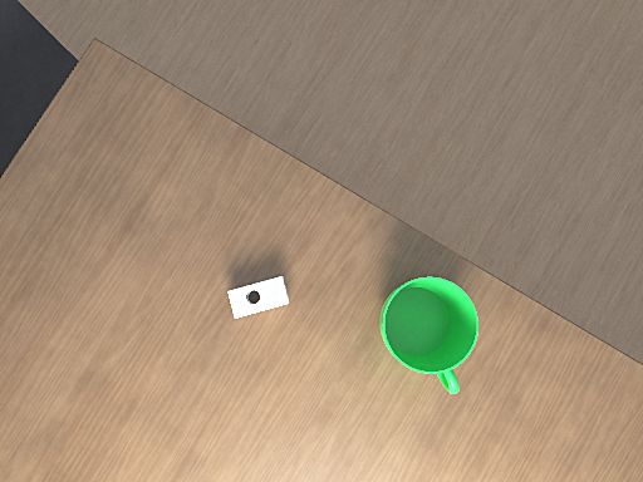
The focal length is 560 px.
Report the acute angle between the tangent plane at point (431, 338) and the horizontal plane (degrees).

~0°.

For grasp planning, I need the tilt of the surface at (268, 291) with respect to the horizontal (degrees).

~0°.

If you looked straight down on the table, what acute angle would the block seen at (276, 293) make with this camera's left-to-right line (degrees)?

~16°.

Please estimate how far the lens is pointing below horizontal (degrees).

~84°.

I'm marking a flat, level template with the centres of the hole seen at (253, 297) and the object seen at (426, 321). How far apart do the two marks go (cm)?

~18 cm.

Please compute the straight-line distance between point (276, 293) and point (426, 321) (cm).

~17 cm.

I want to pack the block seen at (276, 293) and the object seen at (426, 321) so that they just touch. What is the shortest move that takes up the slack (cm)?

~10 cm.

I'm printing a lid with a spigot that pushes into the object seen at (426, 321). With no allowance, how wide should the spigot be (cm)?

~9 cm.

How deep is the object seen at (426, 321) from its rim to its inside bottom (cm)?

~8 cm.

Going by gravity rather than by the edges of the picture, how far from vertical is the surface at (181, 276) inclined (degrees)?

~90°.

